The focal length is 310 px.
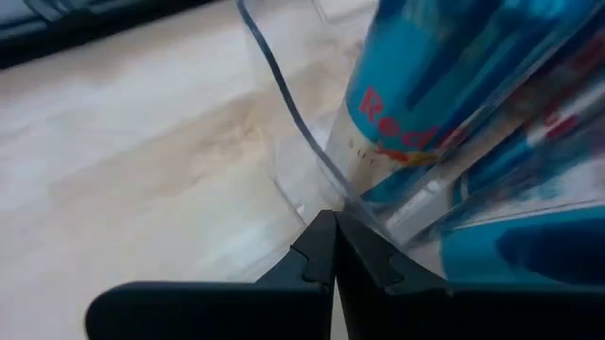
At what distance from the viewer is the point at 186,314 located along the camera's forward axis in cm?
3.5

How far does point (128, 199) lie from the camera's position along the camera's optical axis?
16.9 cm

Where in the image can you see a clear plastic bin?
(280, 106)

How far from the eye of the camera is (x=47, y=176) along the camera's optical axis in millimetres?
169

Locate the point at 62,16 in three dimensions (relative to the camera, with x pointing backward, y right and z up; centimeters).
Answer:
(-19.6, -15.7, 10.1)

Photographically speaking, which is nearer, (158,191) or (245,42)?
(158,191)

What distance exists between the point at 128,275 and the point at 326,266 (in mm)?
130

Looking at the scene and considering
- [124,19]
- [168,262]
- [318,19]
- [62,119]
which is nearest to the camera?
[168,262]

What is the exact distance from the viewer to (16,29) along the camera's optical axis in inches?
7.48

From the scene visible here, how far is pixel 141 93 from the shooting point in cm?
20.2

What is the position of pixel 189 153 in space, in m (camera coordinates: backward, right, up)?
(-0.187, -0.071, 0.012)

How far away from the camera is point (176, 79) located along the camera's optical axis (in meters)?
0.211

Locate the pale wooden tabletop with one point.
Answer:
(142, 161)

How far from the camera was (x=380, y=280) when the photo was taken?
0.061 m

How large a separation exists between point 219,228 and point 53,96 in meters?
0.139

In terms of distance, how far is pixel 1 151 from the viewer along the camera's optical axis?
171 mm

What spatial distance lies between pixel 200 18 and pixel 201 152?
0.125 m

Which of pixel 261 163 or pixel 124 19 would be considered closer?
pixel 261 163
